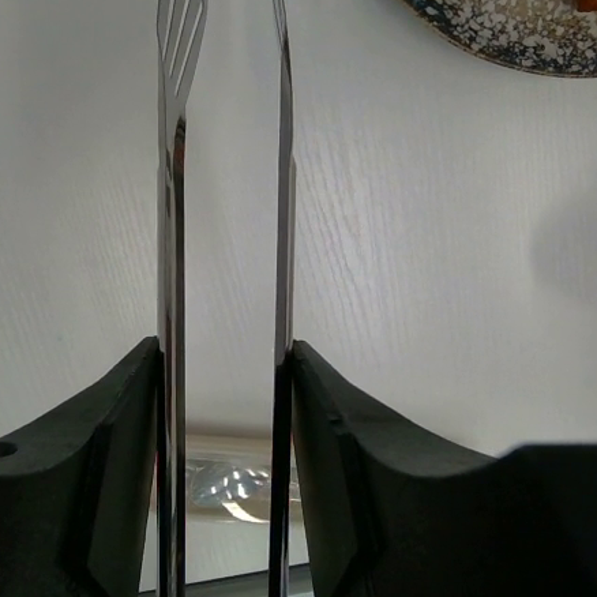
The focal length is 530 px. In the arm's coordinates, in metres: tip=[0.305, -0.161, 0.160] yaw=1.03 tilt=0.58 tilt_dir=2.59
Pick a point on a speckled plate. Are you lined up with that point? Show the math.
Speckled plate: pixel (503, 7)
Where the gripper would land: (228, 239)
Gap right in the picture ≈ 0.128 m
Gap up in the picture ≈ 0.117 m
Picture right, in the arm's axes = (cos(yaw), sin(yaw)) = (cos(1.03), sin(1.03)) = (0.515, 0.857)
Picture up, in the arm's axes = (-sin(yaw), cos(yaw)) = (-0.857, 0.515)
Move = gap right × picture right + gap up × picture up = 0.128 × (0.515, 0.857) + 0.117 × (-0.857, 0.515) = (-0.034, 0.170) m
New position = tip + move = (0.305, -0.161) + (-0.034, 0.170) = (0.271, 0.009) m
Length of the move = √((-0.034)² + 0.170²) = 0.173 m
Lined up (within 0.02 m)? 0.173 ≥ 0.02, so no
